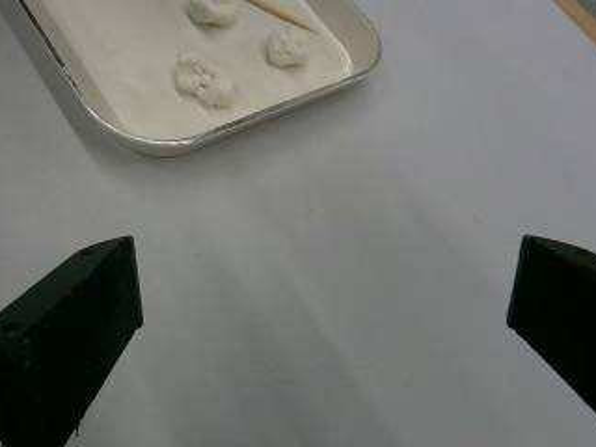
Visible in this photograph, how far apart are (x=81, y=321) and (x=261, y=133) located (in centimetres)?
13.1

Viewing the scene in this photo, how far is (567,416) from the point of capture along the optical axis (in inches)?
6.78

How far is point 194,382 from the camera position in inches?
5.12

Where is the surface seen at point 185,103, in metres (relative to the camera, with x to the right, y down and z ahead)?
(-0.049, -0.052, 0.174)

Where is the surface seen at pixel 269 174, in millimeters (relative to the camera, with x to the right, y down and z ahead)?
(-13, -21, 176)

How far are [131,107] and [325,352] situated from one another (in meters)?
0.125

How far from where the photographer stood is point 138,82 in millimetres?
171

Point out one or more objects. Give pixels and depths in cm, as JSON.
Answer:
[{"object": "shallow white tray", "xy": [172, 142], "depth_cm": 14.5}]

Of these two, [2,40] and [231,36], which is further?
[231,36]

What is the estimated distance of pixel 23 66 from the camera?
0.523 feet

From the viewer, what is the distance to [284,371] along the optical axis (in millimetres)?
141

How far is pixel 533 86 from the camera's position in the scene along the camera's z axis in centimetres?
27.8

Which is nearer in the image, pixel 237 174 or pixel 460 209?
pixel 237 174

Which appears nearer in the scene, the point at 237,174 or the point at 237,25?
the point at 237,174

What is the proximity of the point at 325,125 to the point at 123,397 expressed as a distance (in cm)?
14.4

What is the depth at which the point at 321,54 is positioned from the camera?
21.6cm

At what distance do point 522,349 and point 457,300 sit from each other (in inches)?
1.41

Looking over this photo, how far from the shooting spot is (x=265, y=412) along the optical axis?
0.133 m
